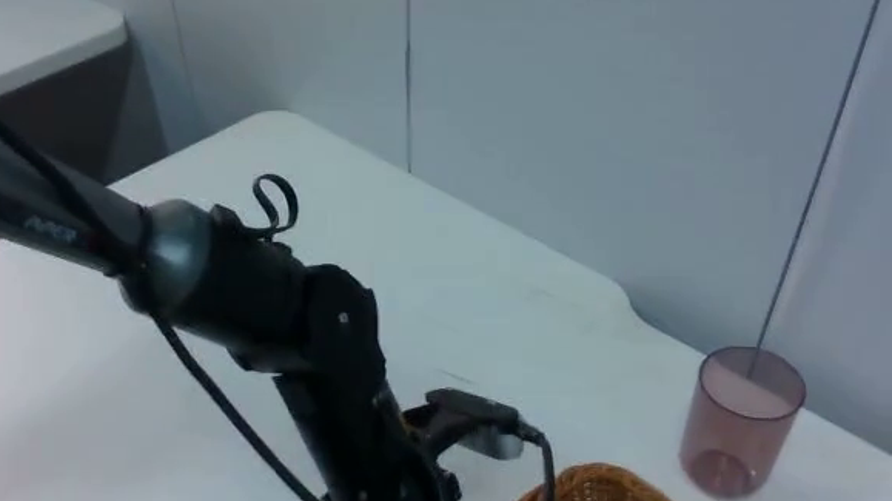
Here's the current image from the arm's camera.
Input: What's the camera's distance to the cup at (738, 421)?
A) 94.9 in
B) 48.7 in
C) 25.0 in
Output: C
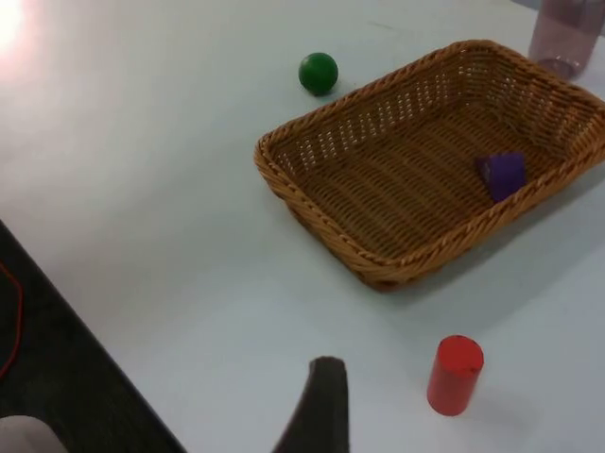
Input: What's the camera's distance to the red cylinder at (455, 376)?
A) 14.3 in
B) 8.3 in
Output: A
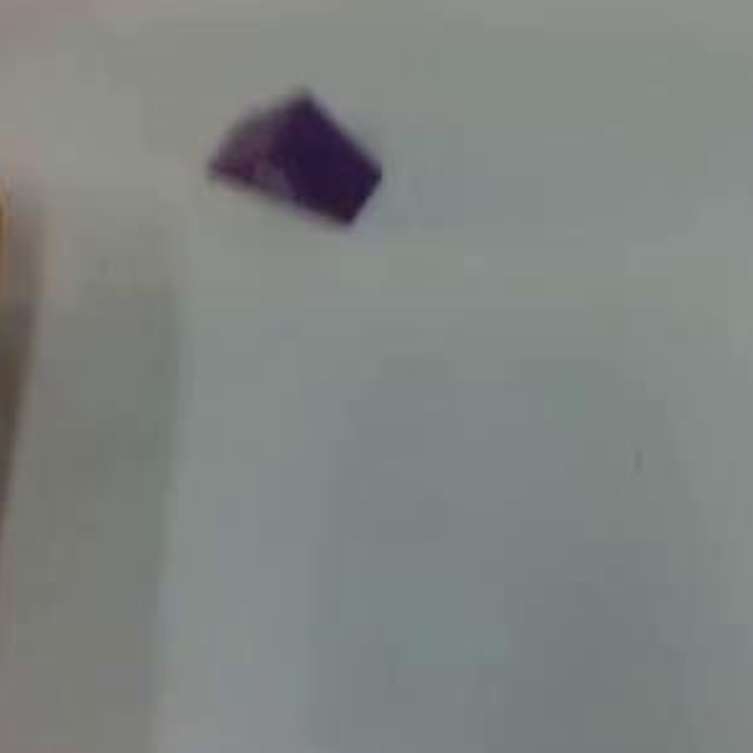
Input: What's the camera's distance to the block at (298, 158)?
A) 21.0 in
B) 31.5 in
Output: A
